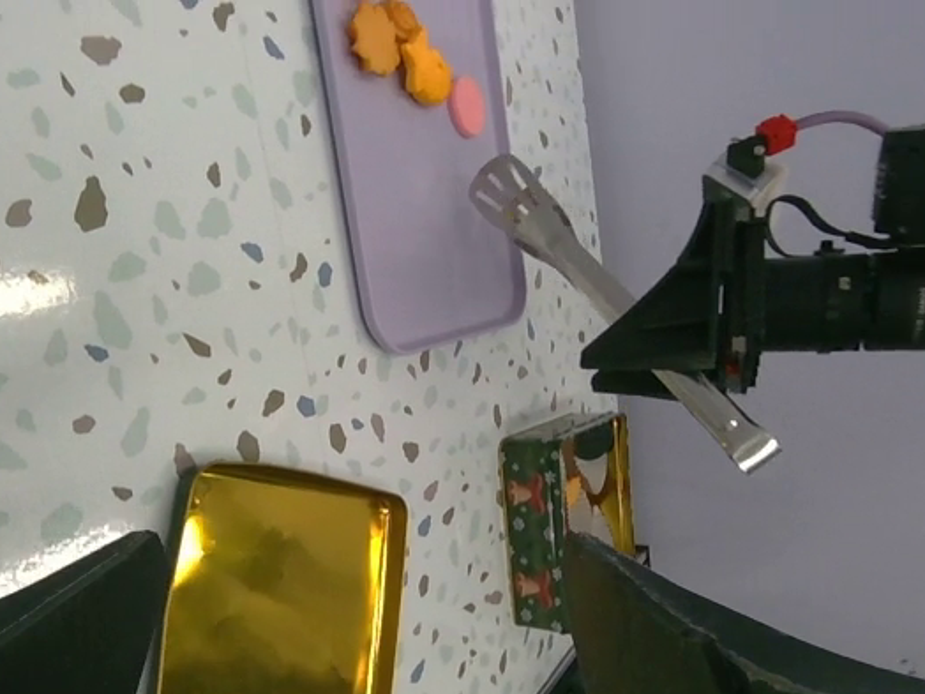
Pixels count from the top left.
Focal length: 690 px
Query: Which way should the camera pan to bring the tray at pixel x=274, y=670 to the centre of the view, right or left? Answer in JSON.
Result: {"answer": "left"}
Query: To get the tray at pixel x=274, y=670 centred in the shot as soon as possible, should the camera turn left or right? Answer in JSON.
Result: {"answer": "left"}
